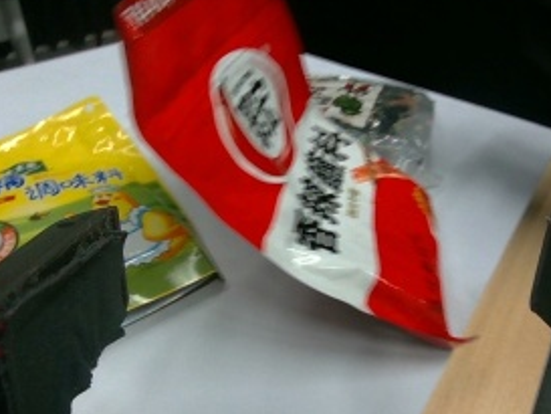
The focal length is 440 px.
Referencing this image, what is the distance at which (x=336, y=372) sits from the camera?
0.21 metres

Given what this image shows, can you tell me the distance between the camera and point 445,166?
0.37m

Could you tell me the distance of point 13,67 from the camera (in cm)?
191.7

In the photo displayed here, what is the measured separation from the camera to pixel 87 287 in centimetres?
7.6

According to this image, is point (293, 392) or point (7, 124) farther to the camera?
point (7, 124)

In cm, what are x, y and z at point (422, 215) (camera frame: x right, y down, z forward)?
(9.3, 0.5, 27.3)

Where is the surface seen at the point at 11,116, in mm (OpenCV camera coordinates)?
(-230, -79, 386)

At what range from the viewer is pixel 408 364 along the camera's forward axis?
0.21 meters

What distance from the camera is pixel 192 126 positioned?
0.584 ft

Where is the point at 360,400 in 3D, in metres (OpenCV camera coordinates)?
(0.039, 0.088, 0.196)

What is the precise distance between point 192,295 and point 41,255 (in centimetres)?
17.4

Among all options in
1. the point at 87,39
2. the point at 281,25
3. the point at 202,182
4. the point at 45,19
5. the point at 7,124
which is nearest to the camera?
the point at 202,182

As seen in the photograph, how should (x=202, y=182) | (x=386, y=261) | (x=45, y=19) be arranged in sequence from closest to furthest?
1. (x=202, y=182)
2. (x=386, y=261)
3. (x=45, y=19)

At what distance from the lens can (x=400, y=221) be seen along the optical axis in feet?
0.84

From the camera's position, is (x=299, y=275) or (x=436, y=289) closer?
(x=299, y=275)

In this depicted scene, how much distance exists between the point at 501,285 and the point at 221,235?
0.18 metres

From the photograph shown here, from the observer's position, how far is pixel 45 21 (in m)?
2.03

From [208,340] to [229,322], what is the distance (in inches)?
0.58

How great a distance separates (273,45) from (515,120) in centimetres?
32.6

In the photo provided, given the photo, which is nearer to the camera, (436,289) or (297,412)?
(297,412)

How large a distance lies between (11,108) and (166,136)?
30.9cm

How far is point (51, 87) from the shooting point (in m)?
0.43

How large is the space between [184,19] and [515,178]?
0.30 meters
